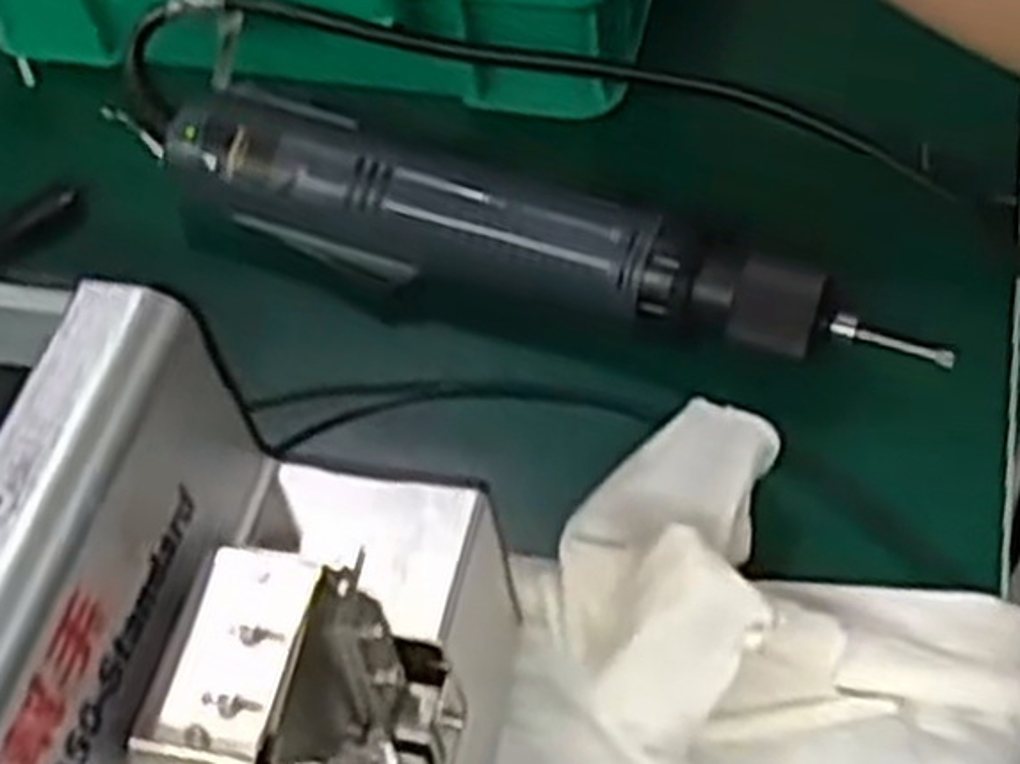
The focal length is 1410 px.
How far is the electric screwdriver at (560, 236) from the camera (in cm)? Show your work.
Edge pixels: (167, 132), (948, 365)
Actual size across the line of sight ≈ 26.4 cm
Size in the image = sqrt((948 - 167)^2 + (365 - 132)^2) = 815 px
Distance = focal length * actual size / size in the image = 1410 * 26.4 / 815 = 45.7 cm
